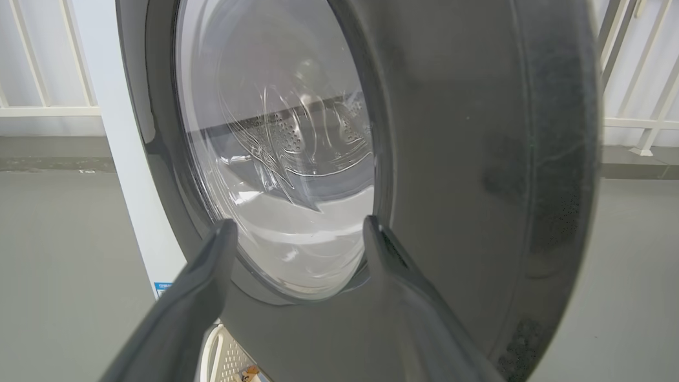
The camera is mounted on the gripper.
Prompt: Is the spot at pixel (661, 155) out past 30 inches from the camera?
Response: yes

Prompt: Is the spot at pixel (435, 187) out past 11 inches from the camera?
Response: no

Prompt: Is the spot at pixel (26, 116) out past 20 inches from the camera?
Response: yes

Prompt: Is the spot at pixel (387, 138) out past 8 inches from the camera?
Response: no

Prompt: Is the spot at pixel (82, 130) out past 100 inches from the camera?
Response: no

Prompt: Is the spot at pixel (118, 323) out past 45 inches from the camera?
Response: no

